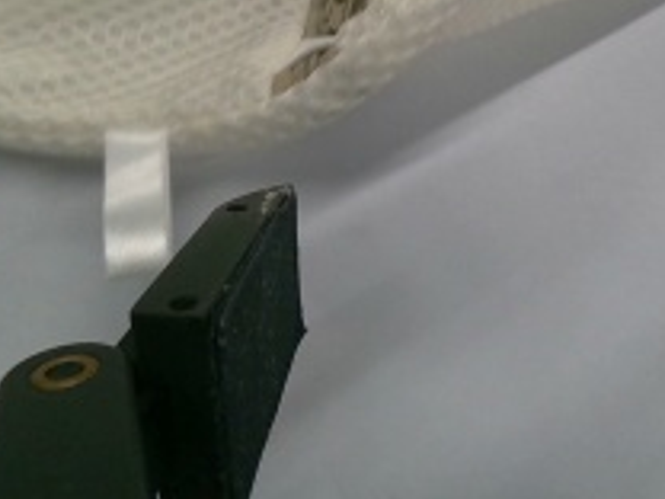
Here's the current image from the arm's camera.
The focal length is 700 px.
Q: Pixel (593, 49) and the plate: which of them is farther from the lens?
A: No plate visible.
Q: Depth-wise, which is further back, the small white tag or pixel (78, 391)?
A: The small white tag.
